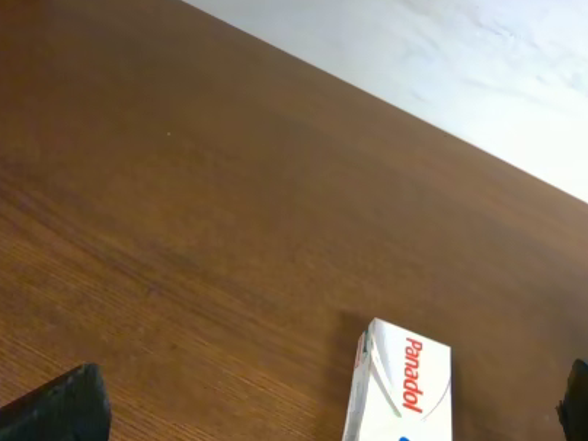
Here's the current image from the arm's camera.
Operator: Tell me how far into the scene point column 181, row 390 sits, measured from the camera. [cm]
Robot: About 24.2 cm from the camera.
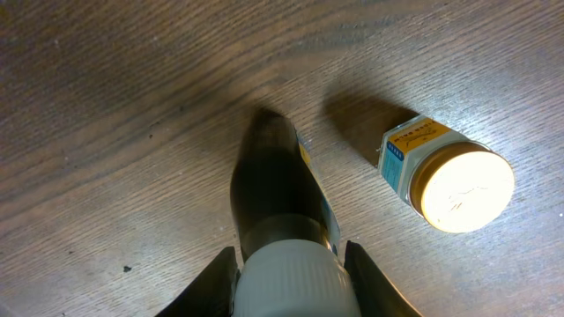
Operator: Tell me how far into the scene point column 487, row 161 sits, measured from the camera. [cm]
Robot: About 11.1 cm from the camera.
